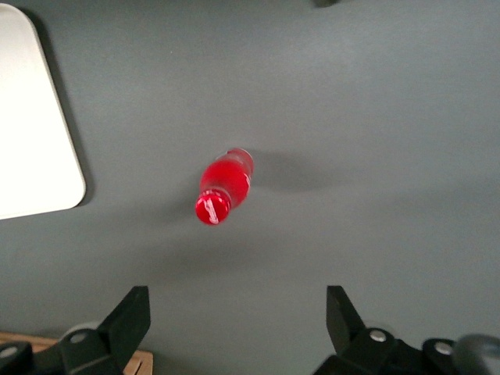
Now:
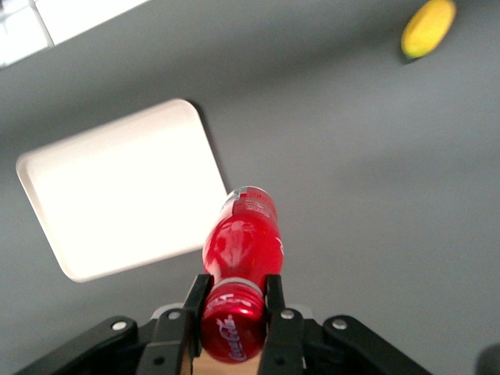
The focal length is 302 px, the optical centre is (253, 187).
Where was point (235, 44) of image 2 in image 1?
out of view
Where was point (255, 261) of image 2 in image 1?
moved
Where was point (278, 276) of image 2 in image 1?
on the gripper
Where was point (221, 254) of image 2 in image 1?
moved
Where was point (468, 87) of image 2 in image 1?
[386, 53]
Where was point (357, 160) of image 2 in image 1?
[239, 125]
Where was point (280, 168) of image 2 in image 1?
[140, 120]
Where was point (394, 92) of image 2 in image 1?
[294, 42]
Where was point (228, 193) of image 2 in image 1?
[71, 143]
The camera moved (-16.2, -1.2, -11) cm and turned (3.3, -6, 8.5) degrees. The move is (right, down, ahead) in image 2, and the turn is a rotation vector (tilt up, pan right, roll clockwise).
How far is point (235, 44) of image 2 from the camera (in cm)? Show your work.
Same point in image 1: out of view, so can't triangulate
Depth: about 48.7 cm
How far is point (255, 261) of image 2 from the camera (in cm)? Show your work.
Same point in image 1: it moved, so can't triangulate
Depth: about 14.8 cm
